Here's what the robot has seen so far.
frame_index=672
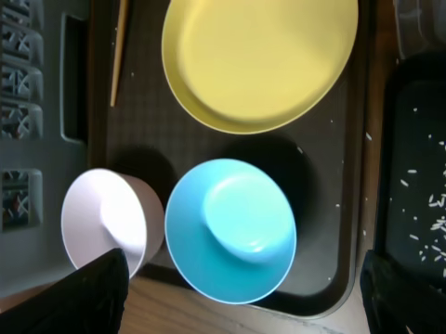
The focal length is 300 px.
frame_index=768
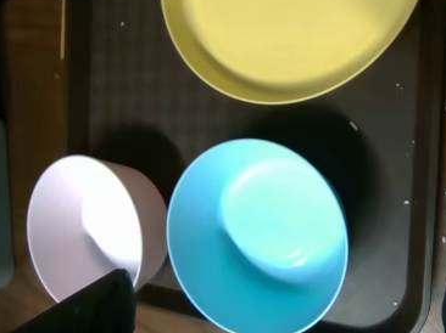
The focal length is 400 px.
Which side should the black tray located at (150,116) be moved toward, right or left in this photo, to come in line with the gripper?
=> right
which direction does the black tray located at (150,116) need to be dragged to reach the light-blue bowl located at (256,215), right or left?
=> right
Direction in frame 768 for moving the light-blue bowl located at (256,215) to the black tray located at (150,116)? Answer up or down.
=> up
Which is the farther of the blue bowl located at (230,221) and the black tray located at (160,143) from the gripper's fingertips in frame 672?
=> black tray
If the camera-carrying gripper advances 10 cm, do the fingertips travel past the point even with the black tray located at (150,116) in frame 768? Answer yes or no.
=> no
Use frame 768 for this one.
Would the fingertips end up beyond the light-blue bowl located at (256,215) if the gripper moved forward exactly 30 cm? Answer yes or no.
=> yes
